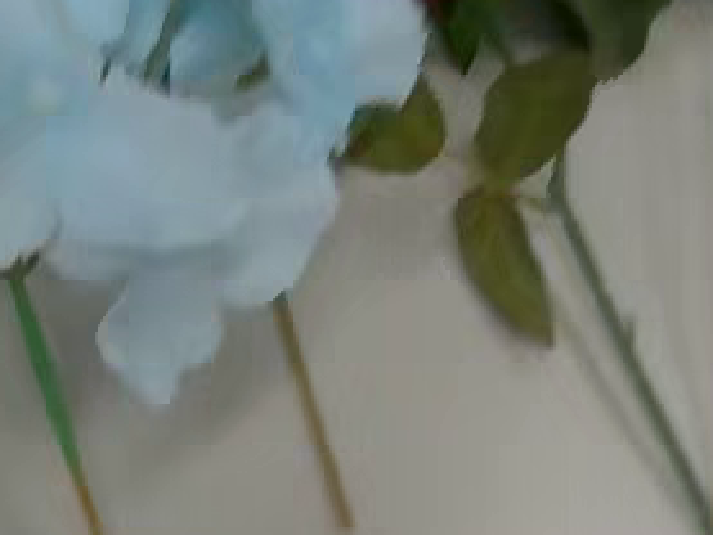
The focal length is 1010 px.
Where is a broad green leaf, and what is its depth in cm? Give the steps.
Location: (495, 243)
Edges: (474, 190), (529, 338)
Size in pixels = √((529 - 474)² + (338 - 190)²) = 158 px
Real size ≈ 5.3 cm
Distance = focal length × real size / size in pixels = 1010 × 5.3 / 158 = 33.9 cm
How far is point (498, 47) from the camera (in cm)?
35.4
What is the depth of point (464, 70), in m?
0.34
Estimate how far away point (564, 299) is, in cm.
35.8
